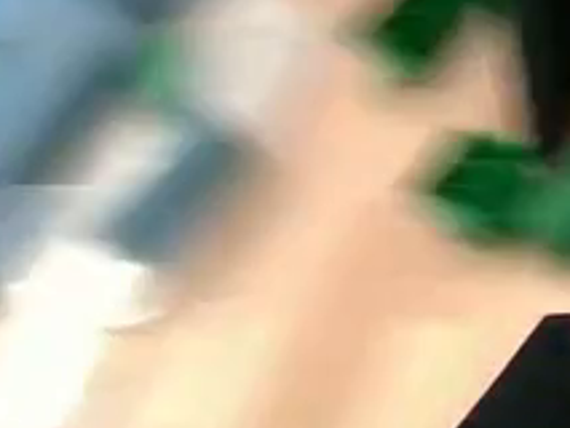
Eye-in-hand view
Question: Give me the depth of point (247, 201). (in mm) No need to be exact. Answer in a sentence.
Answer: I'd say 382 mm.

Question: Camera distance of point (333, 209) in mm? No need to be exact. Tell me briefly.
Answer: Approximately 350 mm.

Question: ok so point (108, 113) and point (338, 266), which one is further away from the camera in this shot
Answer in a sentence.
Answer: Point (108, 113) is farther.

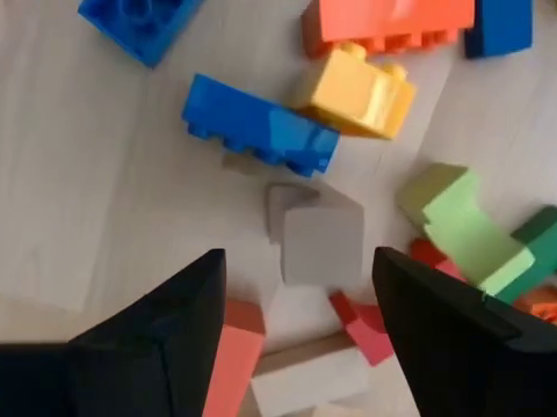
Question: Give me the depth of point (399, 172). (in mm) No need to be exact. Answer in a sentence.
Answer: I'd say 199 mm.

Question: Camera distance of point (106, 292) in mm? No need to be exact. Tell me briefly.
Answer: Approximately 193 mm.

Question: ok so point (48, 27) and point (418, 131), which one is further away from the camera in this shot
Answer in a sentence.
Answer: Point (418, 131) is farther.

